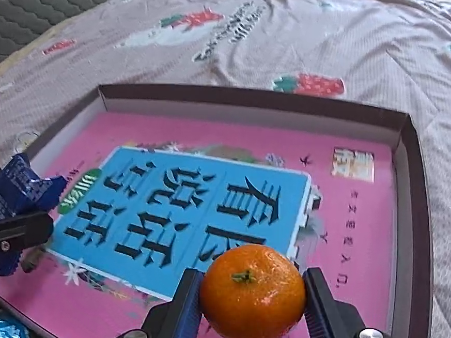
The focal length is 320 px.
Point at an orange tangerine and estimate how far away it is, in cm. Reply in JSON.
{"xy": [252, 294], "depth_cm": 9.8}
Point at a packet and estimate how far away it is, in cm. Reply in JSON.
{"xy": [11, 192], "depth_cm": 14.4}
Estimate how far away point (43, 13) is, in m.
0.65
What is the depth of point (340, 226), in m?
0.19
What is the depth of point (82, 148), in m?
0.26
